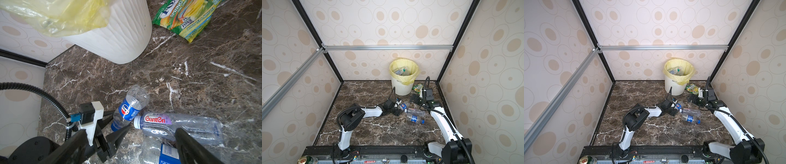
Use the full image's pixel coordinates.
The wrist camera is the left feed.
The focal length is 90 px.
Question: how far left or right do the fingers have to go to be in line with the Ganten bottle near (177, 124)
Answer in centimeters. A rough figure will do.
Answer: 10 cm to the right

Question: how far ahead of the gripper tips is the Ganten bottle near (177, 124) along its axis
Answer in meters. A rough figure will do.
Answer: about 0.07 m

